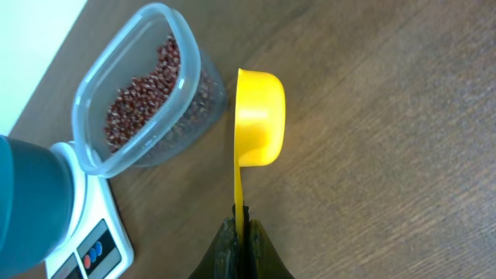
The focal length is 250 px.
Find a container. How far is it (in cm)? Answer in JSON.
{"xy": [119, 54], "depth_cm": 24.7}
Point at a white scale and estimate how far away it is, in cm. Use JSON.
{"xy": [91, 255], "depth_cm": 29.6}
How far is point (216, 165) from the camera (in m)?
0.245
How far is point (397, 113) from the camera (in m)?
0.171
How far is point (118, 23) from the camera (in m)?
0.402
